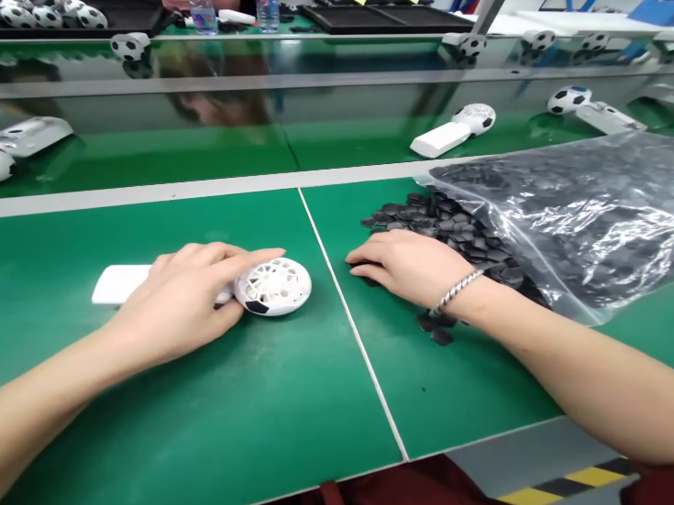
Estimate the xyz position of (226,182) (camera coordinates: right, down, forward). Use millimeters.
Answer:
(-137, -115, 337)

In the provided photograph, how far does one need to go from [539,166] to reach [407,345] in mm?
308

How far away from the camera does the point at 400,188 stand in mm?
385

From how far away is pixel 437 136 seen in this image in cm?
43.5

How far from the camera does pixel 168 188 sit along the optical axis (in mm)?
323

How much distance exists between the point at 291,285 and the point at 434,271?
0.109 metres

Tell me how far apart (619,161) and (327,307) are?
15.59 inches

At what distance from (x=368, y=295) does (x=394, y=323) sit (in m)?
0.039

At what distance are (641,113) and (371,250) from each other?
0.914 metres

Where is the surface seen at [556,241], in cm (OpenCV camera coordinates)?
(21.1, -1.5, 29.5)

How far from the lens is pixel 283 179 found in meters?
0.350

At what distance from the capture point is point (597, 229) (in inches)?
11.56

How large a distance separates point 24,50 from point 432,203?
1.103 m

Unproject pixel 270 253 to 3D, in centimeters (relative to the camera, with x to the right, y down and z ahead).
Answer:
(-5.5, 0.1, 23.2)

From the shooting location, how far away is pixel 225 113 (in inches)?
45.68

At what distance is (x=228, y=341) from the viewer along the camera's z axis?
0.244 metres

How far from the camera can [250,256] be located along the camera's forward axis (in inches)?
8.69

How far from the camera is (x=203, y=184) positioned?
1.086 ft
